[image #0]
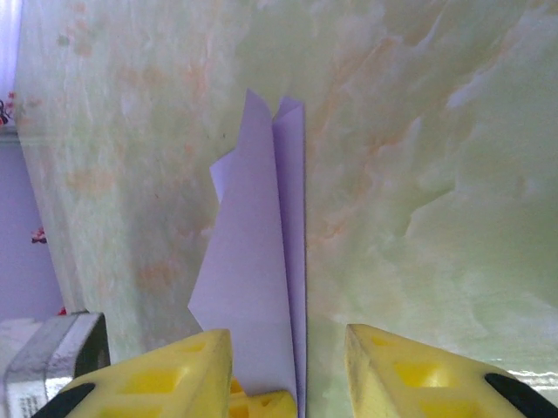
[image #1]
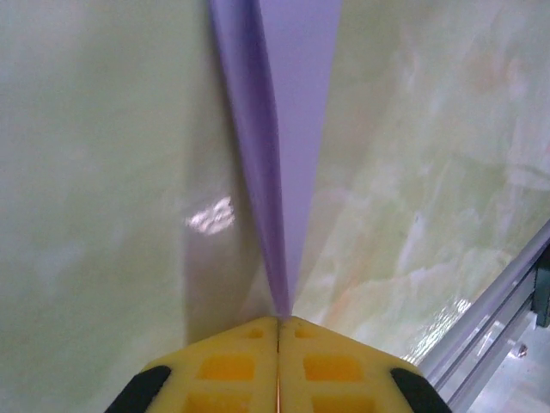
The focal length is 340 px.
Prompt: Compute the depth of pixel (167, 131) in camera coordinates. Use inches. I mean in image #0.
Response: approximately 10.0 inches

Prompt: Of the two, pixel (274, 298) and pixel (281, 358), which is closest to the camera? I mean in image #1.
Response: pixel (281, 358)

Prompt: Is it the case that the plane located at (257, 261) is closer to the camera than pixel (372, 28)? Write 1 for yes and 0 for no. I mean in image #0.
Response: 0

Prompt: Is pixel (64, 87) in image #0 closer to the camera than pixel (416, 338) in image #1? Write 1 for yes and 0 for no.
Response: 0

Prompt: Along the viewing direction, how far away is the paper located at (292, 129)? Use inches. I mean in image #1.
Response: approximately 3.2 inches

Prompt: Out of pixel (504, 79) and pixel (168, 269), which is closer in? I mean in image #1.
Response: pixel (168, 269)

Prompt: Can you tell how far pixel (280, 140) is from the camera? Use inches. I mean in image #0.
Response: approximately 6.8 inches

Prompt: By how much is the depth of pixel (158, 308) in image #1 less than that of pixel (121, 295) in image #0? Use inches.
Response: 12.3 inches

